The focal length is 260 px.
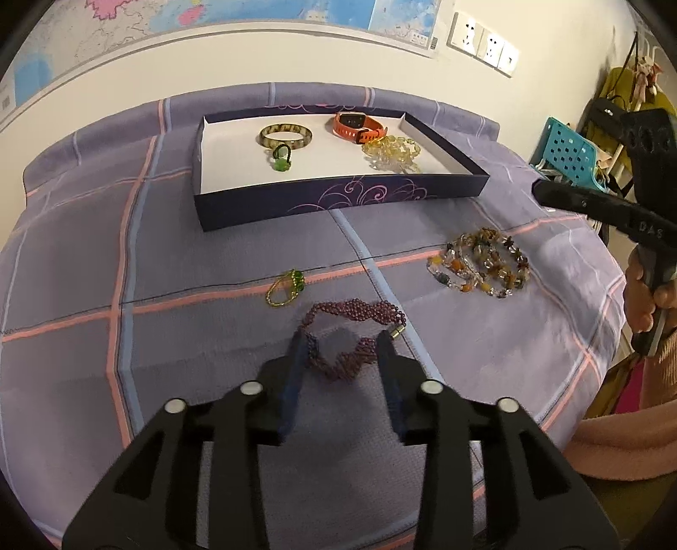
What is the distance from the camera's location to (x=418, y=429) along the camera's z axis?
63mm

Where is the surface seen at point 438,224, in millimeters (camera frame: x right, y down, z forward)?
(89, -44, 220)

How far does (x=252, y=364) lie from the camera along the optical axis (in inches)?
4.70

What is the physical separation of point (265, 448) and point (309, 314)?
76 mm

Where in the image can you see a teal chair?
(566, 148)

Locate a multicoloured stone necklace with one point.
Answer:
(482, 265)

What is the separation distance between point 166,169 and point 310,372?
9.47 inches

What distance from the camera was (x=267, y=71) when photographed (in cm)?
30.0

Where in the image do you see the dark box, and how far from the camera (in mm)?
(339, 199), 198 mm

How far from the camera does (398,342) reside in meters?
0.143

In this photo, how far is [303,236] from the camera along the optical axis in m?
0.181

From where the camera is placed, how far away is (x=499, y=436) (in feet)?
0.173

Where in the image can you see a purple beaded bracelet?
[350,339]

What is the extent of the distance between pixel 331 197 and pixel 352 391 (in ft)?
0.454

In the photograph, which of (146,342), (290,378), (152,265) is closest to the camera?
(290,378)

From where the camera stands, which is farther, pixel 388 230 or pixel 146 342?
pixel 388 230

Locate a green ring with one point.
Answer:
(279, 159)

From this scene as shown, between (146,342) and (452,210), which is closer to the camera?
(146,342)

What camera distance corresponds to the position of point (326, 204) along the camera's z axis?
198 mm

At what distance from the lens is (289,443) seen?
9.9 cm

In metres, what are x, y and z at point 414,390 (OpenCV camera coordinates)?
(0.024, 0.038, 0.077)

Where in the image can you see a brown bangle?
[287,136]

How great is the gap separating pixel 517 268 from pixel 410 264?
11.9 cm
